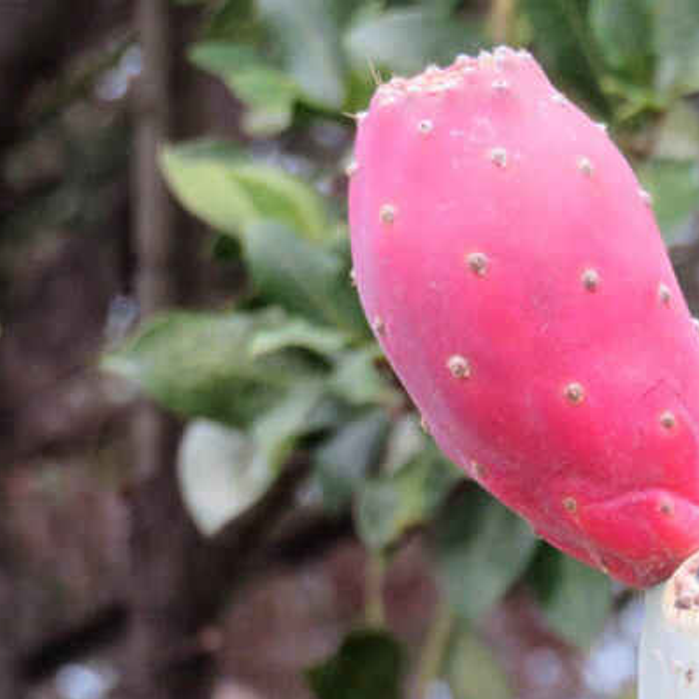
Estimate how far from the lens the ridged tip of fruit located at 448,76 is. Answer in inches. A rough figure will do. about 15 inches
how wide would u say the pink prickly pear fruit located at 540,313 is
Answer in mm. about 41 millimeters
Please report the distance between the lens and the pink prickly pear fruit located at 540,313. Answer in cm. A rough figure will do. about 37 centimeters
